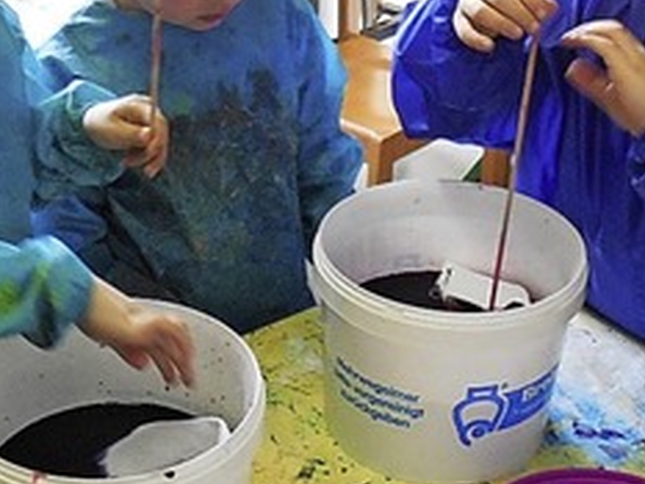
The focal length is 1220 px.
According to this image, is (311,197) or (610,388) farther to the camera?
(311,197)

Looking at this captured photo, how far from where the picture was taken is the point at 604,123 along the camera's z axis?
1.16 meters

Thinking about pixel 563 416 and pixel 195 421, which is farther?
pixel 563 416

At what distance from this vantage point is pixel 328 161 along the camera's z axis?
128 centimetres

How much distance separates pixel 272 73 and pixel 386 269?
27cm

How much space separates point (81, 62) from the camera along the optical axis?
1161 millimetres

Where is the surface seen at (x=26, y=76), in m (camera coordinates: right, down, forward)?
(-0.27, -0.15, 1.07)

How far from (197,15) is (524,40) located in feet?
0.97

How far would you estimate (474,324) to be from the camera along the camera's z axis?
86 centimetres

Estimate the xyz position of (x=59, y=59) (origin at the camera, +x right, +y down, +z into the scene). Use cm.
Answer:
(-26, -18, 116)

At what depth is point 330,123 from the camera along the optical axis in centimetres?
128

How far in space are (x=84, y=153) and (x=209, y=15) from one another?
0.20 meters

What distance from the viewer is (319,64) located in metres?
1.27

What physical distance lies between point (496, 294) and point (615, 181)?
26 centimetres

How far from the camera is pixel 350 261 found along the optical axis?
1.04 metres

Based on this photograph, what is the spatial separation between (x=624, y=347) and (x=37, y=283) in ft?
1.88

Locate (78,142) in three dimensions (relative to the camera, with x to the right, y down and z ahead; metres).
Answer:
(-0.21, -0.08, 1.02)

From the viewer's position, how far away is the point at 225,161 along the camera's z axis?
1205 millimetres

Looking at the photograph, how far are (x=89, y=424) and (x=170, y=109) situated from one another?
403mm

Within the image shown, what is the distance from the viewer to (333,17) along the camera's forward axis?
2.51 m

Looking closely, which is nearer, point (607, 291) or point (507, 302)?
point (507, 302)

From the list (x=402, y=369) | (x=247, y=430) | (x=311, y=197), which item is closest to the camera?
(x=247, y=430)

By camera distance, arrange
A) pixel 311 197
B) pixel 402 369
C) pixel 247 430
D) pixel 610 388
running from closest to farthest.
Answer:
pixel 247 430, pixel 402 369, pixel 610 388, pixel 311 197
